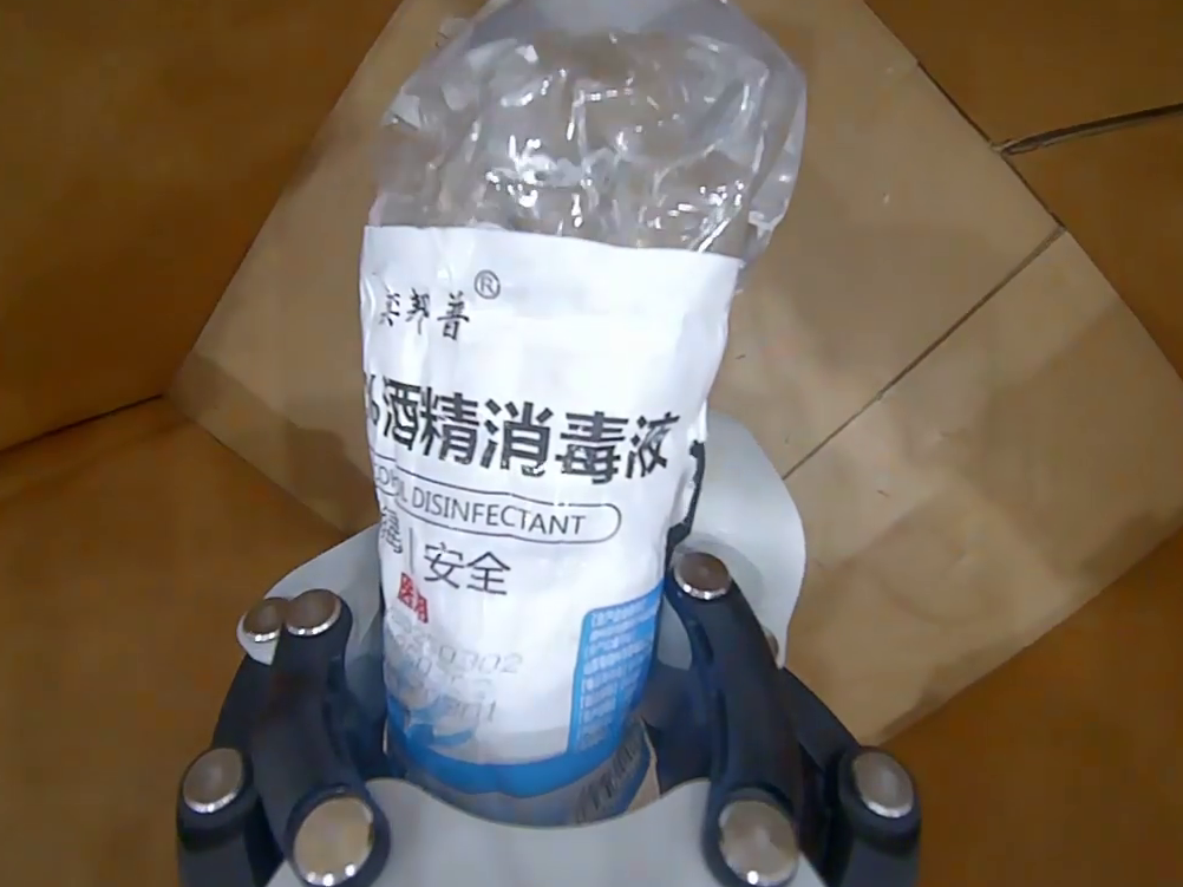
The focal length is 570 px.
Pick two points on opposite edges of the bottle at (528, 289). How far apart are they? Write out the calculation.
Physical size: about 4.4 cm
Edge pixels: (364, 249), (725, 337)
Size in pixels = sqrt((725 - 364)^2 + (337 - 249)^2) = 372 px
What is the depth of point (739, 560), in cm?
9.3
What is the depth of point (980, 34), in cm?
11.7
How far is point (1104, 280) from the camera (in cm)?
16.7
